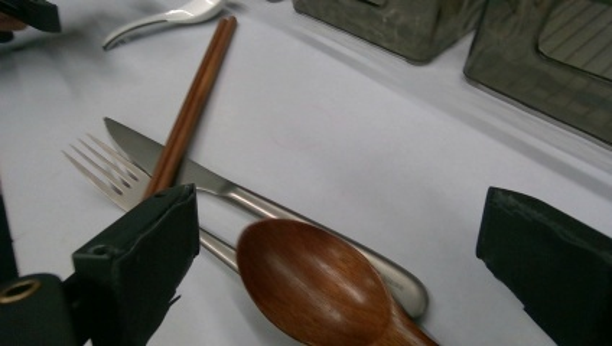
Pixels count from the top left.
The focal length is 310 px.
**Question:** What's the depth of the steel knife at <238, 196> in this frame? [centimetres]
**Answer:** 16.6 centimetres

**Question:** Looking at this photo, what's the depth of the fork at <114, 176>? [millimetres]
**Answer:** 194 millimetres

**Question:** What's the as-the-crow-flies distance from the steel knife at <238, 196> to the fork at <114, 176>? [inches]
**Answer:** 3.5 inches

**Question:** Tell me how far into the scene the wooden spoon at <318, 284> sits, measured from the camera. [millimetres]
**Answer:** 119 millimetres

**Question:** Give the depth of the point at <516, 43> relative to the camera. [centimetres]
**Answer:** 16.4 centimetres

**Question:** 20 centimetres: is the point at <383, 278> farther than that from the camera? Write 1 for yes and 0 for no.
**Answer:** 0

